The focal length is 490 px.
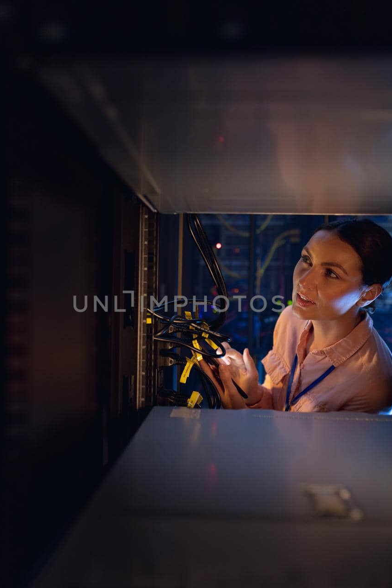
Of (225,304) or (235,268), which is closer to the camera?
(225,304)

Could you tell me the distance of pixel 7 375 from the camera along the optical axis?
0.37 m

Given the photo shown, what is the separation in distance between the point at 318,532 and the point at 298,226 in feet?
17.7

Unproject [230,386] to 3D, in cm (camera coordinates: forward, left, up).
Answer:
(142, -10, -27)

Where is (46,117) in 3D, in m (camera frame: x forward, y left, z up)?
(0.49, 0.15, 0.18)

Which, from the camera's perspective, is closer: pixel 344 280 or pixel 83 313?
pixel 83 313

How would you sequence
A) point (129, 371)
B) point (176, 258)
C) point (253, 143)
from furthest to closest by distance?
1. point (176, 258)
2. point (129, 371)
3. point (253, 143)

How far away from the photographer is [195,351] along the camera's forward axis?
4.00 ft

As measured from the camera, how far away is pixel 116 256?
0.84m

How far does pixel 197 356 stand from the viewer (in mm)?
1281

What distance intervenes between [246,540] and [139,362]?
64 cm

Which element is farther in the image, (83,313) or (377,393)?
(377,393)

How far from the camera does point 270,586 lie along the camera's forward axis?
1.26ft

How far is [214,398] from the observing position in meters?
1.36

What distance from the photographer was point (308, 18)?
1.19 ft

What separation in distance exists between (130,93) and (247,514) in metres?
0.44

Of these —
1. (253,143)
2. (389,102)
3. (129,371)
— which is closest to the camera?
(389,102)

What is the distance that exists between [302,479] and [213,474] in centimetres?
11

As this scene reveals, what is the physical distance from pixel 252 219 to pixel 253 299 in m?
0.82

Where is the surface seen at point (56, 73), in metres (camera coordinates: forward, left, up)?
(0.42, 0.12, 0.19)

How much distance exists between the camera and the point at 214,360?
137 centimetres

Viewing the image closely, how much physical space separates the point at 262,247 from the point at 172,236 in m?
2.14

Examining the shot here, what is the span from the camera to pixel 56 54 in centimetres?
36
